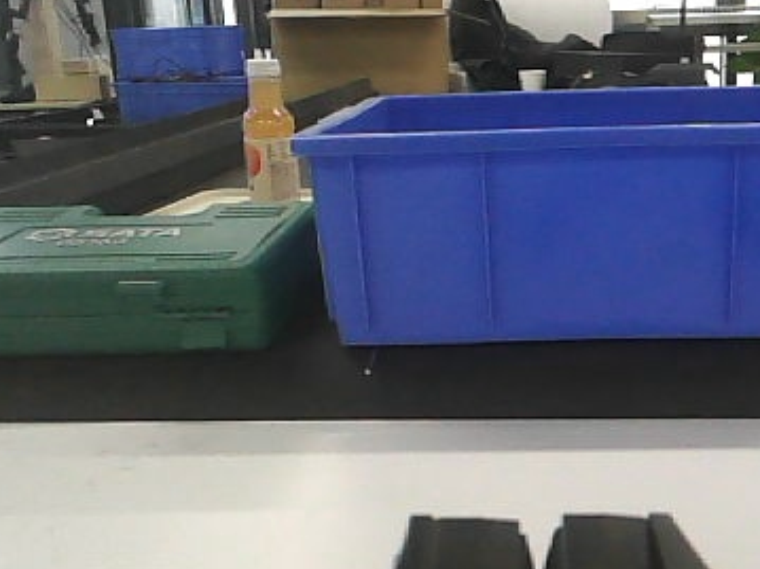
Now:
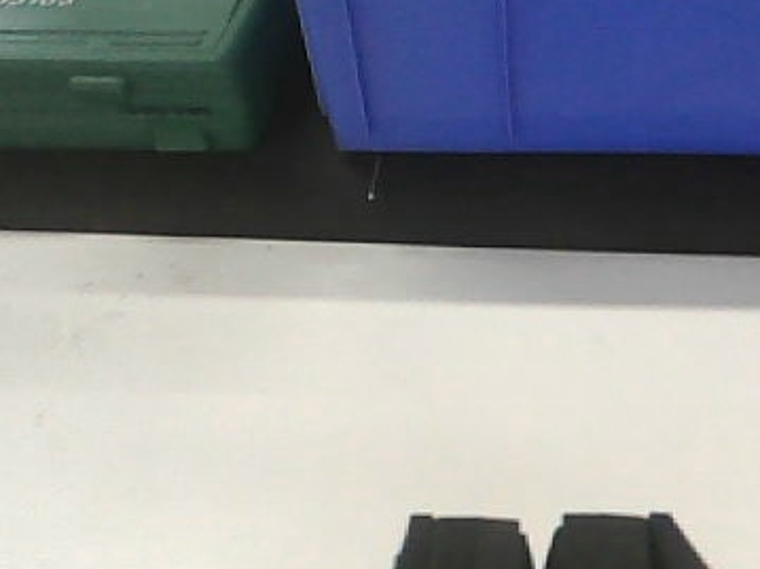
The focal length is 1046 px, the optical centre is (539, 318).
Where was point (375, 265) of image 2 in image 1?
[369, 431]
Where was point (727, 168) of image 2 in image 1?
[681, 350]
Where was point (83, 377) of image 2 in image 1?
[94, 506]
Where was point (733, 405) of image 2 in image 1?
[695, 505]
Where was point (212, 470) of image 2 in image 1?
[208, 560]
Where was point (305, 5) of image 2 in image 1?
[323, 214]
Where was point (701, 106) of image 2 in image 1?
[654, 293]
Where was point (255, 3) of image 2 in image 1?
[278, 240]
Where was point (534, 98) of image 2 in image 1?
[511, 290]
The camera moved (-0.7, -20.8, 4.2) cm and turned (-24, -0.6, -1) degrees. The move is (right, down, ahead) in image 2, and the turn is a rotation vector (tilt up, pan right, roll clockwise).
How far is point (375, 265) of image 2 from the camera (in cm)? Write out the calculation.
Match in image 1: (369, 431)
Lens distortion: small
With the camera's turn undone = (369, 431) rotated by (24, 0.6, 1) degrees = (375, -21)
Disparity in y = -21 - 265 = -286 px
Pixels from centre = -21 - 318 = -339 px
Depth = (focal length * move down - pixels from centre * move ahead) / disparity = (1046 * (-20.8) - (-339) * 4.2) / (-286) = (-21756.8 - (-1423.8)) / (-286) = -20333 / (-286) = 71.1 cm
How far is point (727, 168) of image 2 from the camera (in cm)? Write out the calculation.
Match in image 1: (681, 350)
Lens distortion: small
With the camera's turn undone = (681, 350) rotated by (24, 0.6, 1) degrees = (708, -107)
Disparity in y = -107 - 168 = -275 px
Pixels from centre = -107 - 318 = -425 px
Depth = (focal length * move down - pixels from centre * move ahead) / disparity = (1046 * (-20.8) - (-425) * 4.2) / (-275) = (-21756.8 - (-1785)) / (-275) = -19971.8 / (-275) = 72.6 cm
